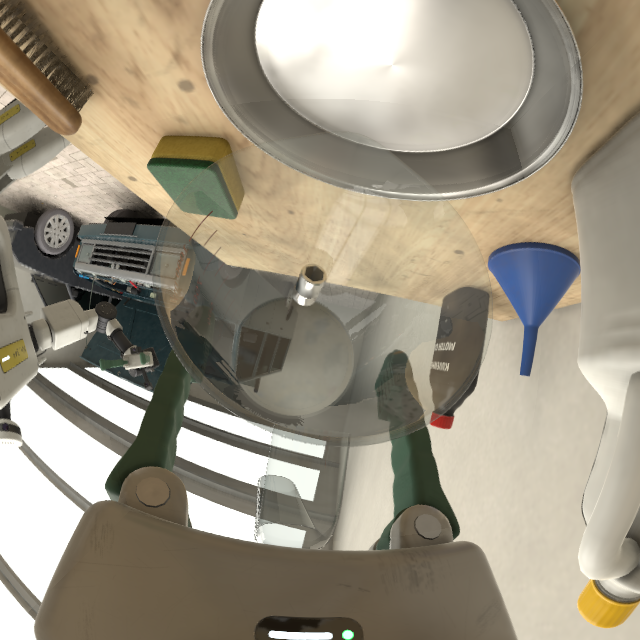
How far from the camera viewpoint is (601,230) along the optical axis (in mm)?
87

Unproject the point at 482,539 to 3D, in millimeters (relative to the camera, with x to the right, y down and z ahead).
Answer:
(310, 419, 358)

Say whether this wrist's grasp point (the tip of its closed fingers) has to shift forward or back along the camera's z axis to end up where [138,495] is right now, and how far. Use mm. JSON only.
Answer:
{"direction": "back", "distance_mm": 125}

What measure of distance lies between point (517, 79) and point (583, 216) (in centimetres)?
8.6

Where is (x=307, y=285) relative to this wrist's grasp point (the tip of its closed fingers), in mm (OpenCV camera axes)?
(5, -43, 12)

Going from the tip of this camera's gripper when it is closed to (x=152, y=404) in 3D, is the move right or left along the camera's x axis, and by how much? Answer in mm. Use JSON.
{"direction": "left", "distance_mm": 46}

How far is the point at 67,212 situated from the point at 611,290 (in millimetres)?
4989

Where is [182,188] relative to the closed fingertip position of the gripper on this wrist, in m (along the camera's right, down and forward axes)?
(-0.105, -0.134, 0.030)

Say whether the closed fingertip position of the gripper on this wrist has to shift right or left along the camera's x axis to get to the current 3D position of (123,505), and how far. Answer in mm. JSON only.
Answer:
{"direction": "left", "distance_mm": 29}

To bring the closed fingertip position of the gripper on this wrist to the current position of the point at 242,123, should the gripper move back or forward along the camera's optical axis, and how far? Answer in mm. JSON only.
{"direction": "back", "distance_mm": 63}

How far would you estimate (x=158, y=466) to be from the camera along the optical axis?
64 millimetres

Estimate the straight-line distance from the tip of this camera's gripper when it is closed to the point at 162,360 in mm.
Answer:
2710

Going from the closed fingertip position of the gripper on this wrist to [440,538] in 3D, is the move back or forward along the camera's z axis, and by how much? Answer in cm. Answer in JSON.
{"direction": "back", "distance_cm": 11.7}

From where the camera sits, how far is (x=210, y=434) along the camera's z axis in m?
4.459

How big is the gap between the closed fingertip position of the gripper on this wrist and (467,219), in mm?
188

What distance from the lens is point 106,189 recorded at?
2.101m

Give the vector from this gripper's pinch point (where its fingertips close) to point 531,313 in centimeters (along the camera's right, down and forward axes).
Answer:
(23.1, -2.7, 5.8)

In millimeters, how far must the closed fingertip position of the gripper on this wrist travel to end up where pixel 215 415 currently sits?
6166

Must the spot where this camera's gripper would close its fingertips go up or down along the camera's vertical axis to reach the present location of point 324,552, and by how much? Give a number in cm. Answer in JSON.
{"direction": "down", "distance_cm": 2.9}

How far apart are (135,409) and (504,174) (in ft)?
18.885
